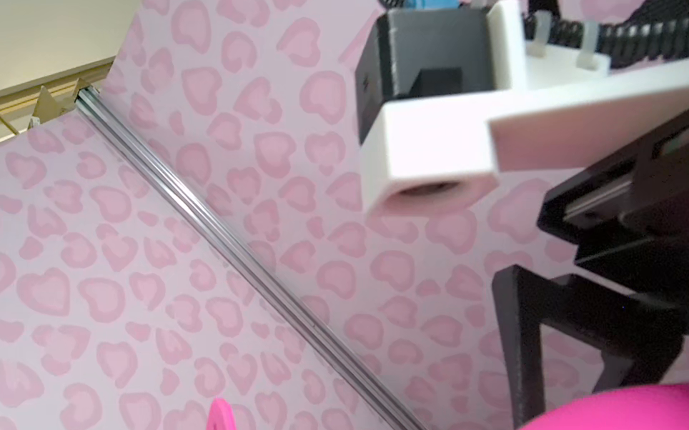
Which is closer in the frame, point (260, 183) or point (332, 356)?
point (260, 183)

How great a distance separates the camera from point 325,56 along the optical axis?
72.2 centimetres

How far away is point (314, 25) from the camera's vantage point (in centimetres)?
71.0

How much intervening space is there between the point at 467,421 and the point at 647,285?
76.1cm

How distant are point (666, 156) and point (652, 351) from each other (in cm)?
9.1

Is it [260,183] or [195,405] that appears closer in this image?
[195,405]

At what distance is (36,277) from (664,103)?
2.193 feet

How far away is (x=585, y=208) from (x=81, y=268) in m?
0.651

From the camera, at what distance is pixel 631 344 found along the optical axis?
0.203 m

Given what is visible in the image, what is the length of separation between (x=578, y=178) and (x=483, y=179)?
0.070m

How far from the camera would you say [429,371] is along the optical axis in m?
0.866

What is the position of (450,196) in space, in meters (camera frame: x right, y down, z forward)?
(0.026, -0.004, 0.137)

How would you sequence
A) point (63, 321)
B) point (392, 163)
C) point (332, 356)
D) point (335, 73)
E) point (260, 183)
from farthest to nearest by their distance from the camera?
point (332, 356), point (260, 183), point (335, 73), point (63, 321), point (392, 163)

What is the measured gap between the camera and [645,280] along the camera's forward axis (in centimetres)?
20.0

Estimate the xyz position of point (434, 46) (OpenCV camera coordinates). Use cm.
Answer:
(2.0, -3.8, 13.3)

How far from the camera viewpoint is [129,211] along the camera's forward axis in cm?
75.9

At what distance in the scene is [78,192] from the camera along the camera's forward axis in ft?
2.335

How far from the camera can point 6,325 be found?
0.518 m

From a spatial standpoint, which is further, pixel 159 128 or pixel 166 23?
pixel 159 128

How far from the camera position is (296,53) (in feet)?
2.389

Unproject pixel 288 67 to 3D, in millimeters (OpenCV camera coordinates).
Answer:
(-90, -200, 738)

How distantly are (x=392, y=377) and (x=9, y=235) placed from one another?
67.4cm

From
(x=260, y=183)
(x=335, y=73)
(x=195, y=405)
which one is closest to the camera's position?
(x=195, y=405)
